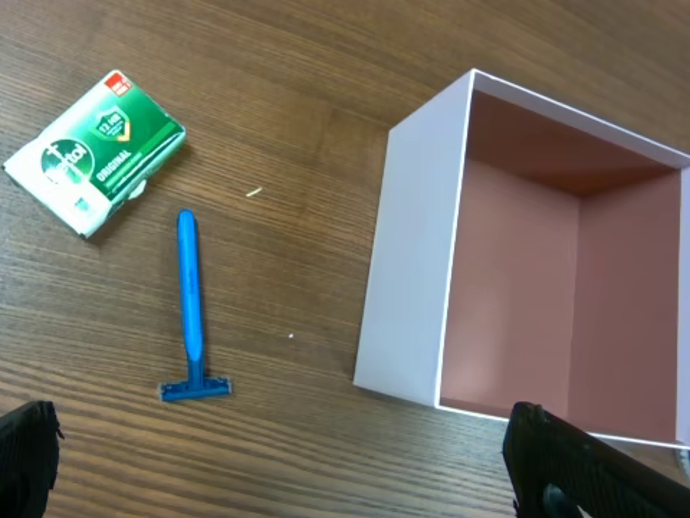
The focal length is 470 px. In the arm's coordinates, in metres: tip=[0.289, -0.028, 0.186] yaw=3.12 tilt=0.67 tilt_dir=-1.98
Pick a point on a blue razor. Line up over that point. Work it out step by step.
Blue razor: pixel (199, 387)
Spot straight below the gripper: (188, 365)
Gap right in the image ≈ 0.007 m
Gap up in the image ≈ -0.014 m
Image right, in the arm's axes = (cos(yaw), sin(yaw)) = (cos(3.12), sin(3.12)) = (-1.000, 0.022)
Image up, in the arm's axes = (-sin(yaw), cos(yaw)) = (-0.022, -1.000)
Move = gap right × image right + gap up × image up = 0.007 × (-1.000, 0.022) + (-0.014) × (-0.022, -1.000) = (-0.007, 0.014) m
Goal = tip + move = (0.289, -0.028) + (-0.007, 0.014) = (0.282, -0.014) m
Distance to move = √((-0.007)² + 0.014²) = 0.016 m
Lined up before moving (within 0.02 m)? 0.016 < 0.02, so yes
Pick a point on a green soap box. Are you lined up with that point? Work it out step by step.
Green soap box: pixel (92, 157)
Spot straight below the gripper: (188, 365)
Gap right in the image ≈ -0.058 m
Gap up in the image ≈ 0.114 m
Image right, in the arm's axes = (cos(yaw), sin(yaw)) = (cos(3.12), sin(3.12)) = (-1.000, 0.022)
Image up, in the arm's axes = (-sin(yaw), cos(yaw)) = (-0.022, -1.000)
Move = gap right × image right + gap up × image up = -0.058 × (-1.000, 0.022) + 0.114 × (-0.022, -1.000) = (0.055, -0.115) m
Goal = tip + move = (0.289, -0.028) + (0.055, -0.115) = (0.344, -0.143) m
Distance to move = √(0.055² + (-0.115)²) = 0.127 m
Lined up (within 0.02 m)? 0.127 ≥ 0.02, so no
